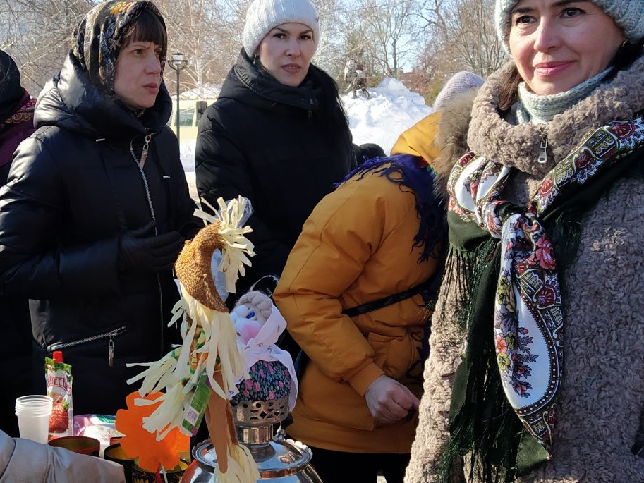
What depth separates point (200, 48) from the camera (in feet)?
79.7

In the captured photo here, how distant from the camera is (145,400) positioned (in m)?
1.68

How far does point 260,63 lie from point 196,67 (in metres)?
22.7

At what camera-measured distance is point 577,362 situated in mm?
1684

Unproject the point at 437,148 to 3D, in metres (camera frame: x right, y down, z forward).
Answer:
(0.30, -0.25, 2.48)

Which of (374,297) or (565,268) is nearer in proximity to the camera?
(565,268)

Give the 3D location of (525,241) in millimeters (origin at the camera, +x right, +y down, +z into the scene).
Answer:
(374, 1, 1741)

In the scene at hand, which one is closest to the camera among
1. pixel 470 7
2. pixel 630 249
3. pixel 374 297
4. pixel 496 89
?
pixel 630 249

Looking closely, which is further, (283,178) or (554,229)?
(283,178)

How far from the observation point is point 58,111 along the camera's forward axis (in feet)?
10.1

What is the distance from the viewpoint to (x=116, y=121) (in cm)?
305

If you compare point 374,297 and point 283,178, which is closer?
point 374,297

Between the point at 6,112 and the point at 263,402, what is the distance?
2483 millimetres

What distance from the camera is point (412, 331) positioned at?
8.69 feet

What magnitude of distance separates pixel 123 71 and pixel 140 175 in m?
0.36

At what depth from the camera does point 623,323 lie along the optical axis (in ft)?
5.39

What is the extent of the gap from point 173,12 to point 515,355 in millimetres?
21893

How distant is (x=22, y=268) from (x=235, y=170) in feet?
3.52

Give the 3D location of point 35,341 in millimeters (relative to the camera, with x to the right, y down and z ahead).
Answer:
(-1018, 356, 3143)

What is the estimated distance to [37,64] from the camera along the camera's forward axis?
1130 cm

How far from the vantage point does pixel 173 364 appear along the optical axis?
1365 mm

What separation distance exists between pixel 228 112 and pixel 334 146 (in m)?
0.47

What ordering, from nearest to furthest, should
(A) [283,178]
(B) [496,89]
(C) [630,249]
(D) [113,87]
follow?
(C) [630,249] < (B) [496,89] < (D) [113,87] < (A) [283,178]
